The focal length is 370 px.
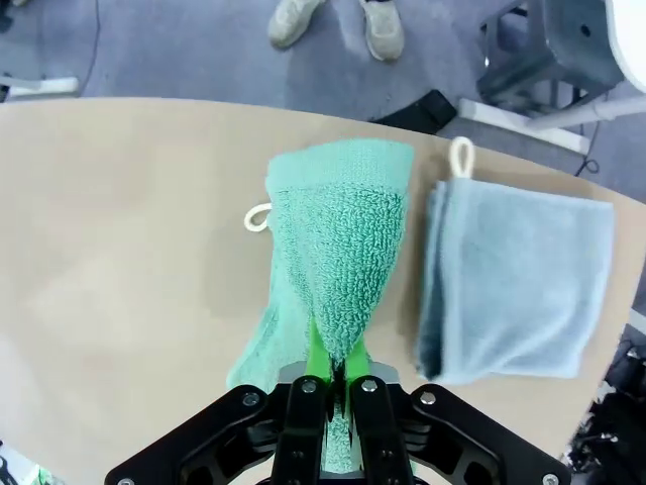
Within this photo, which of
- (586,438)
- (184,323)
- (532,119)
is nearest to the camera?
(184,323)

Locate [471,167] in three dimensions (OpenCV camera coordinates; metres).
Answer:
(0.113, -0.065, 0.263)

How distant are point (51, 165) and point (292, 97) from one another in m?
0.930

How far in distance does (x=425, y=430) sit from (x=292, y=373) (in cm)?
5.0

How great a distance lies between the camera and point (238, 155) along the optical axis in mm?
295

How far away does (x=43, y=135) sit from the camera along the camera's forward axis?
30.4cm

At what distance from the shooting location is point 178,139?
0.296 m

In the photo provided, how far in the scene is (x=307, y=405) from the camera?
9.8cm

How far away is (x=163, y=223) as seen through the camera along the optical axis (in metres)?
0.312

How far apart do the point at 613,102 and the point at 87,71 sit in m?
1.752

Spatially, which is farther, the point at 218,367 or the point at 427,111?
the point at 427,111

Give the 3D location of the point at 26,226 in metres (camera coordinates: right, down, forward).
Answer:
(-0.349, -0.028, 0.327)

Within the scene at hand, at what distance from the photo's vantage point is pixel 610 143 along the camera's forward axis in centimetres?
103.7

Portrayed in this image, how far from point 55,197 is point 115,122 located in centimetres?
11.3

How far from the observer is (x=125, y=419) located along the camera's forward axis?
0.368 meters

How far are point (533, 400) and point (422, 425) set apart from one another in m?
0.315

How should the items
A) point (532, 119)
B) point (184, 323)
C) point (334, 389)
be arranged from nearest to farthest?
point (334, 389), point (184, 323), point (532, 119)

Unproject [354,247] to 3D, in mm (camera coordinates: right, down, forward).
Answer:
(11, -1, 131)

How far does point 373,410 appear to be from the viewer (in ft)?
0.312

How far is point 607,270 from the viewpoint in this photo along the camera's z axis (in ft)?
0.847

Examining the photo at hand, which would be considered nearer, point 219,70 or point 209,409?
point 209,409

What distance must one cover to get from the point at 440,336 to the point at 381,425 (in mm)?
210

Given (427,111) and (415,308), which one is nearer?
(415,308)
